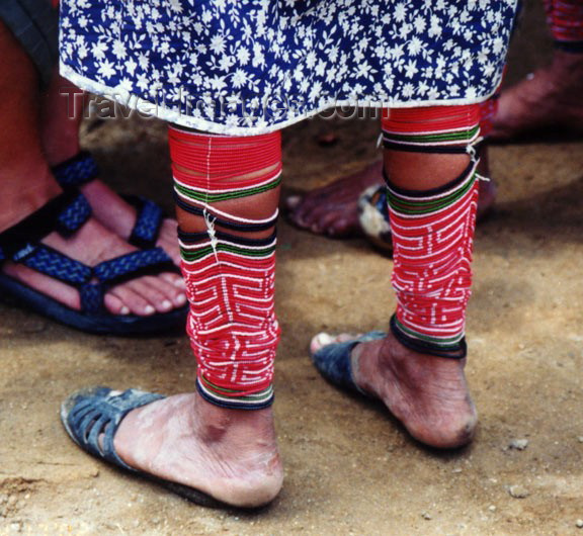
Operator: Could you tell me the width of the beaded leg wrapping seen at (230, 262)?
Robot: 0.087 meters
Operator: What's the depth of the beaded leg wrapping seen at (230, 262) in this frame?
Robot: 1.169 meters
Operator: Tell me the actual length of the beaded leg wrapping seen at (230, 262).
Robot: 0.260 meters
